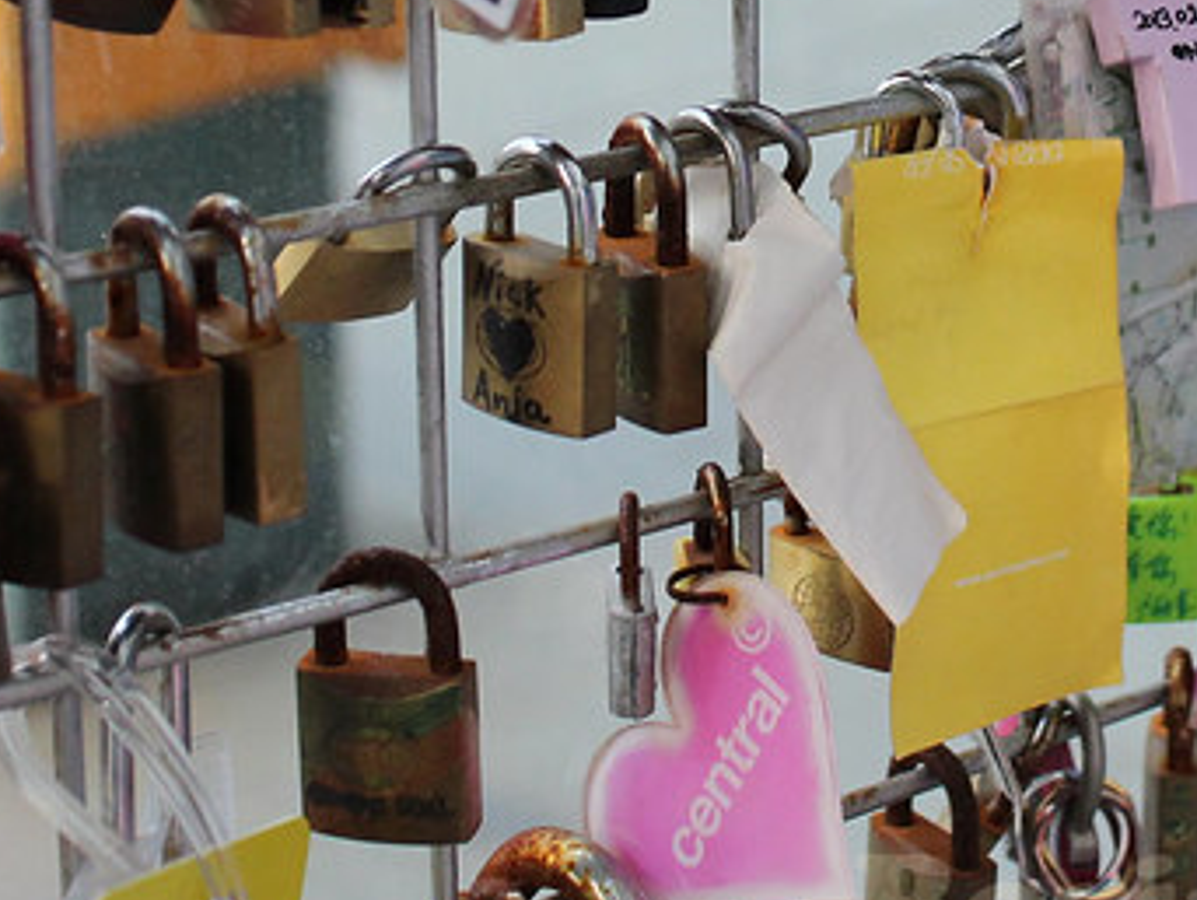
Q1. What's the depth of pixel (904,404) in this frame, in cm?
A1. 73.1 cm

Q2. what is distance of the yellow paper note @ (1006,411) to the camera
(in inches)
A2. 29.2 in

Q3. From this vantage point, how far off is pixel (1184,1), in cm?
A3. 76.4 cm

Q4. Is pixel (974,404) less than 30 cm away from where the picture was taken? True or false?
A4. false

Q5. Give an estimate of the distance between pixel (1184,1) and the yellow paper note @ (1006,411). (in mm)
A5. 76 mm

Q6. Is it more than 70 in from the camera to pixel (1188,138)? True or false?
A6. false

